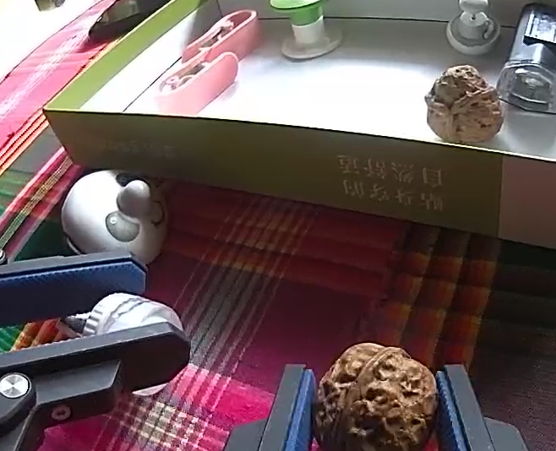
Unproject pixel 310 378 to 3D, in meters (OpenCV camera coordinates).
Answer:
(0.007, 0.035, 0.115)

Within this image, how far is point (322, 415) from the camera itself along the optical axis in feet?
0.360

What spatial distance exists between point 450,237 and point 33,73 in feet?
1.210

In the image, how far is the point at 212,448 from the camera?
133 millimetres

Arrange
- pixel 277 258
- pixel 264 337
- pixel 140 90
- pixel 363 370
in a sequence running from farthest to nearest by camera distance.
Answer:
pixel 140 90 → pixel 277 258 → pixel 264 337 → pixel 363 370

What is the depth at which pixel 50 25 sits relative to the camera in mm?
497

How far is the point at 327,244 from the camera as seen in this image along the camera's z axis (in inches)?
6.75

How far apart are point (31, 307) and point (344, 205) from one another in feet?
0.349

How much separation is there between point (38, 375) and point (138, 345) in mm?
27

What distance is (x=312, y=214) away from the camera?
18.3cm

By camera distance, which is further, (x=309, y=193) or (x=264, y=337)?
(x=309, y=193)

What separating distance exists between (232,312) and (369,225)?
0.053 metres

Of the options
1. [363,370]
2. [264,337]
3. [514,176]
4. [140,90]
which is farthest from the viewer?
[140,90]

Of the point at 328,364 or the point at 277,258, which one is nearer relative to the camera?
the point at 328,364

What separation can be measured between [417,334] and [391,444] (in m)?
0.047

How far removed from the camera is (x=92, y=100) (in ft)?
0.819

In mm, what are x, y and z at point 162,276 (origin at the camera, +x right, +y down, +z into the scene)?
(-42, 18, 183)

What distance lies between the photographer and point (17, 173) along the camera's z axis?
274mm

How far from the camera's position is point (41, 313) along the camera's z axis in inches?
5.64

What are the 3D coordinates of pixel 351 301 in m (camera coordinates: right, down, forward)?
(0.022, 0.023, 0.153)

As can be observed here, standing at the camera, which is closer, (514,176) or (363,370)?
(363,370)

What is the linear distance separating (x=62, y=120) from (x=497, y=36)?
0.203m

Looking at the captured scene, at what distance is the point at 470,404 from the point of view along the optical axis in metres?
0.094
